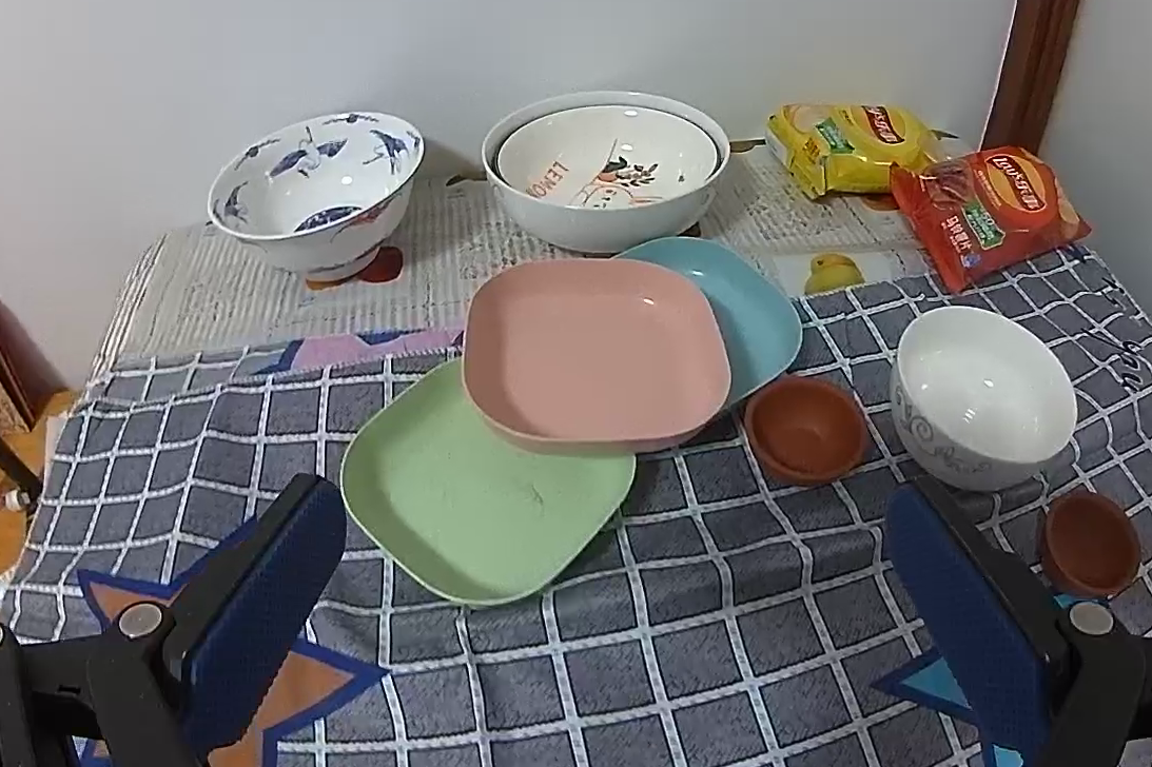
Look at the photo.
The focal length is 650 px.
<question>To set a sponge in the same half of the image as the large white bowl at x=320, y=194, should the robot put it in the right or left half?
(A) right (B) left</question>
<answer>B</answer>
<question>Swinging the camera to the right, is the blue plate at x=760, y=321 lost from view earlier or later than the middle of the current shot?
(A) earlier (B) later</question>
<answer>B</answer>
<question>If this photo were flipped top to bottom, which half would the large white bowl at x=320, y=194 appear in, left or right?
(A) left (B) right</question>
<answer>A</answer>
